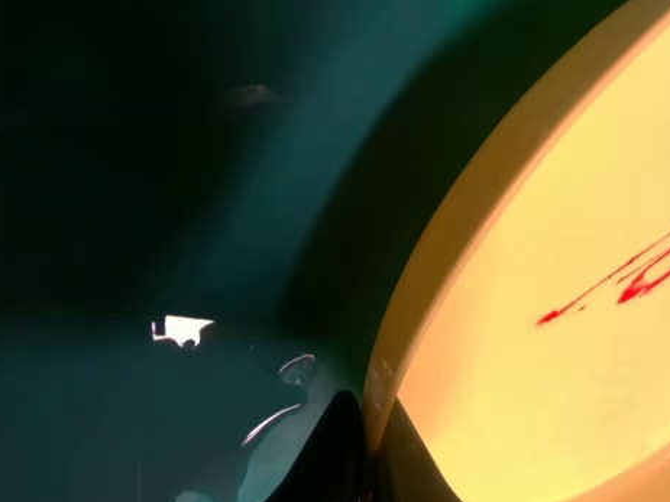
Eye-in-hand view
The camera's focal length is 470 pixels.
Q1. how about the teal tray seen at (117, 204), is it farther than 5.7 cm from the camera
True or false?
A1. true

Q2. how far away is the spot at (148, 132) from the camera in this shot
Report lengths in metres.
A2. about 0.076 m

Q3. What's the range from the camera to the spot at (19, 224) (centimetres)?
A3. about 7.7 cm

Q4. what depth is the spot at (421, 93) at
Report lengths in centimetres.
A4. about 8.6 cm

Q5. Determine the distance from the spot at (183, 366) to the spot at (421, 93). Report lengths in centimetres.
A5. about 7.2 cm

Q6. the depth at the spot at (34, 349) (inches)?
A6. about 3.4 in

